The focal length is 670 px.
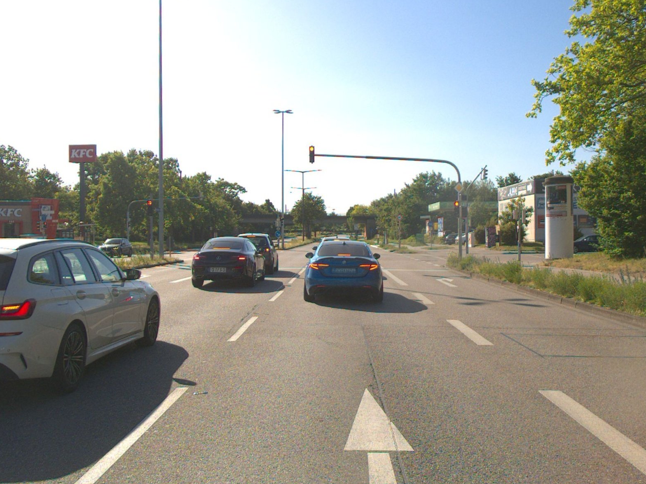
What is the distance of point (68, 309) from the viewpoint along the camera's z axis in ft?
21.3

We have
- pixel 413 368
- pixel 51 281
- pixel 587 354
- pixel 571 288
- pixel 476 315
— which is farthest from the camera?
pixel 571 288

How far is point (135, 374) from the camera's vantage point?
7547 millimetres

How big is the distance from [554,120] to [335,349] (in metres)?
18.3

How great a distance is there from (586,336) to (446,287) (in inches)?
409

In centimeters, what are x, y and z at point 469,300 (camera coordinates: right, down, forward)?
(369, 140, 1657)

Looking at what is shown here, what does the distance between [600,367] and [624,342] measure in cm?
243

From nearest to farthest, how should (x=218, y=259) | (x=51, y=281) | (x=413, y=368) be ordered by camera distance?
1. (x=51, y=281)
2. (x=413, y=368)
3. (x=218, y=259)

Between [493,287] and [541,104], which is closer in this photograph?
[493,287]

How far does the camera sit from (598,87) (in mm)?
21236

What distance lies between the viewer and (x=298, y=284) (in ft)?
69.4

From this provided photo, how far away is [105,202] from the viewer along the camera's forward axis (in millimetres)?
80024

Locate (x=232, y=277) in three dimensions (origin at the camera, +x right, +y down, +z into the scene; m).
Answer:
(-2.60, 0.98, 19.37)

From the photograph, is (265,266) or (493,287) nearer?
(493,287)

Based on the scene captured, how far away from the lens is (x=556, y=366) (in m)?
8.01

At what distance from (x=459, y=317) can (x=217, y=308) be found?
510 cm

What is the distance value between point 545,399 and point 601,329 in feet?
19.0

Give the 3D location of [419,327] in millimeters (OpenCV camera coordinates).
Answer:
(1672, 1420, 11497)

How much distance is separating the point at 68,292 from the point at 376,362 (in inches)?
143

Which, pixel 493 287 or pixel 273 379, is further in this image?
pixel 493 287

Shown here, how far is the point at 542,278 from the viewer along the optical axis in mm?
18719

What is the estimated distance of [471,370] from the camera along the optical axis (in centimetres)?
773

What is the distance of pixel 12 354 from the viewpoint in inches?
220
